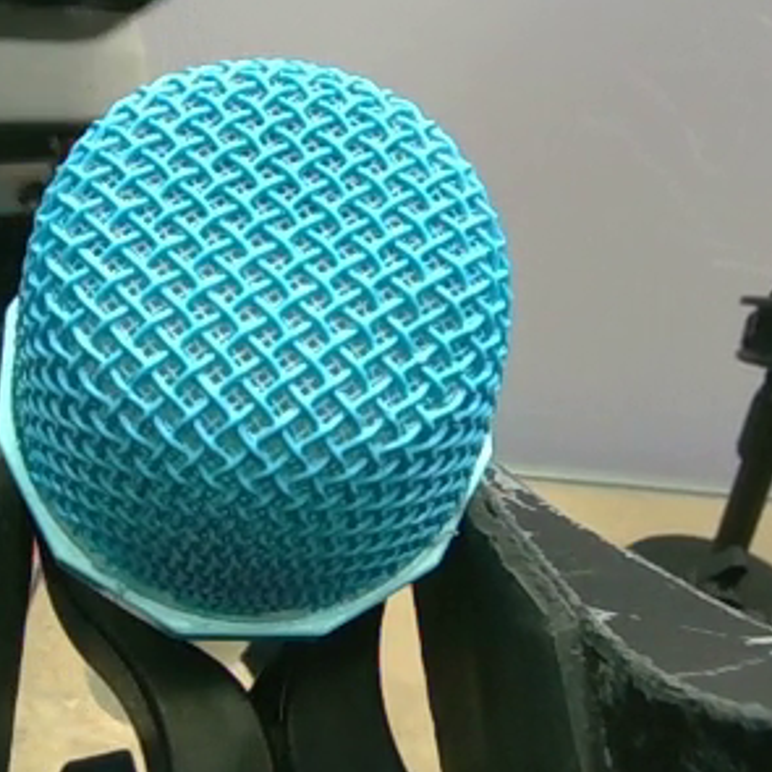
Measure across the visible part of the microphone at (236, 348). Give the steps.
Physical span ~ 4.6 cm
Edge pixels: (10, 312), (498, 390)
Span in the image = sqrt((498 - 10)**2 + (390 - 312)**2) = 494 px
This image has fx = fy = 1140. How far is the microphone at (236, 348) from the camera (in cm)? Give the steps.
Distance from the camera = focal length * physical span / span in the image = 1140 * 4.6 / 494 = 10.6 cm
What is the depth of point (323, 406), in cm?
9.9
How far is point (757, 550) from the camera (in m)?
0.639
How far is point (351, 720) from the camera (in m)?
0.122
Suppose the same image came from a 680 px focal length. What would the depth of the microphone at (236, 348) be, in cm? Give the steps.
Distance from the camera = focal length * physical span / span in the image = 680 * 4.6 / 494 = 6.3 cm
